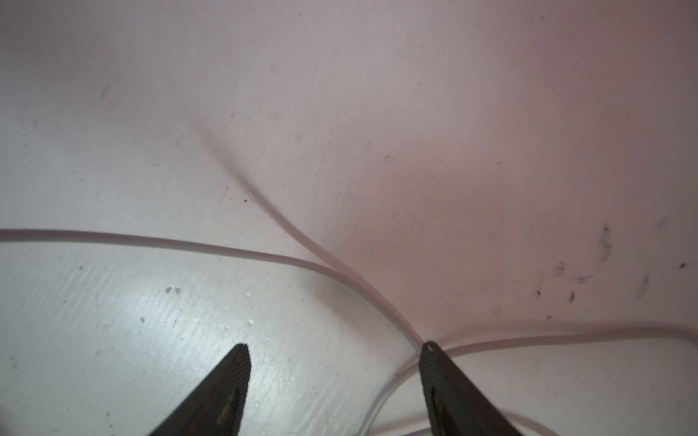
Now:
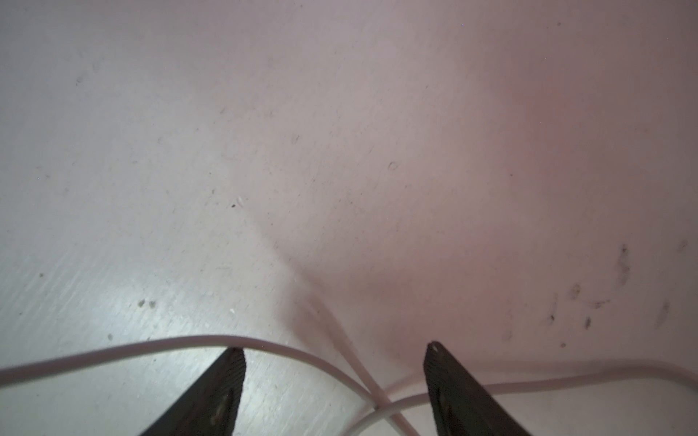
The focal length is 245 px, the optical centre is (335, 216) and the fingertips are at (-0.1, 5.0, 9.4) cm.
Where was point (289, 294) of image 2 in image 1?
[298, 278]
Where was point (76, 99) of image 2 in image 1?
[102, 111]
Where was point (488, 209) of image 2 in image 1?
[477, 195]
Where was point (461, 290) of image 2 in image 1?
[454, 269]
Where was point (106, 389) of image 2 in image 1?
[141, 365]
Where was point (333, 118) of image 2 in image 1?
[333, 118]
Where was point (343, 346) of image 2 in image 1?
[349, 321]
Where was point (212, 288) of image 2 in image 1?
[229, 274]
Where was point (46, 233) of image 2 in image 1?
[83, 230]
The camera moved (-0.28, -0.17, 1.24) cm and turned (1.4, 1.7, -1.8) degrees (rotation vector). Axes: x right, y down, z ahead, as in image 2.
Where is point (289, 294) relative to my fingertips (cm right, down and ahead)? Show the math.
Match in image 1: (298, 278)
Lens distortion: small
Without the rotation = (298, 278) rotated by (-1.4, -1.7, 1.8) degrees = (288, 283)
Disparity in y = 283 - 294 = -11 px
Pixels from centre = 283 - 216 = 67 px
Depth = (focal length * move down - pixels from centre * move ahead) / disparity = (245 * (-0.17) - 67 * 1.24) / (-11) = (-41.65 - 83.08) / (-11) = -124.73 / (-11) = 11.3 cm
Right of the camera: about -2.1 cm
Down from the camera: about 3.4 cm
Offset = (right, down, depth) - fingertips = (-2.1, 3.4, 11.3) - (-0.1, 5.0, 9.4) = (-2.0, -1.6, 1.9) cm
If I closed now, would that point be between the fingertips? no
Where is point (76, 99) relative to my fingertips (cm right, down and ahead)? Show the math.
Match in image 1: (102, 111)
Lens distortion: small
Without the rotation = (102, 111) rotated by (-1.4, -1.7, 1.8) degrees = (94, 108)
Disparity in x = 94 - 76 = 18 px
Pixels from centre = 94 - 335 = -241 px
Depth = (focal length * move right - pixels from centre * move ahead) / disparity = (245 * (-0.28) - (-241) * 1.24) / 18 = (-68.6 - (-298.84)) / 18 = 230.24 / 18 = 12.8 cm
Right of the camera: about -13.5 cm
Down from the camera: about -5.7 cm
Offset = (right, down, depth) - fingertips = (-13.5, -5.7, 12.8) - (-0.1, 5.0, 9.4) = (-13.4, -10.7, 3.4) cm
If I closed now, would that point be between the fingertips? no
